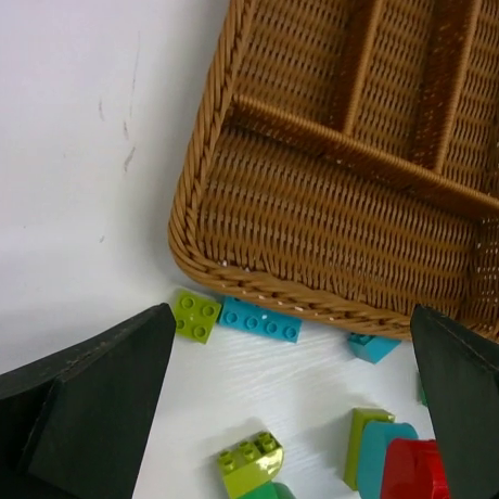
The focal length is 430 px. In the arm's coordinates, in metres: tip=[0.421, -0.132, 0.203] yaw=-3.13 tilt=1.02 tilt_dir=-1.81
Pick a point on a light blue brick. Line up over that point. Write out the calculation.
Light blue brick: pixel (379, 434)
Spot straight below the gripper: (213, 309)
Gap right in the image: about 0.127 m
Gap up in the image: about -0.098 m
Image right, in the arm's axes = (cos(yaw), sin(yaw)) = (cos(-3.13), sin(-3.13)) = (-1.000, -0.012)
Image up, in the arm's axes = (-sin(yaw), cos(yaw)) = (0.012, -1.000)
Move = gap right * image right + gap up * image up = 0.127 * (-1.000, -0.012) + (-0.098) * (0.012, -1.000) = (-0.128, 0.096) m
New position = tip + move = (0.421, -0.132) + (-0.128, 0.096) = (0.293, -0.036) m
Distance to move = sqrt((-0.128)^2 + 0.096^2) = 0.160 m
Lined up before moving (within 0.02 m)? 0.160 >= 0.02, so no
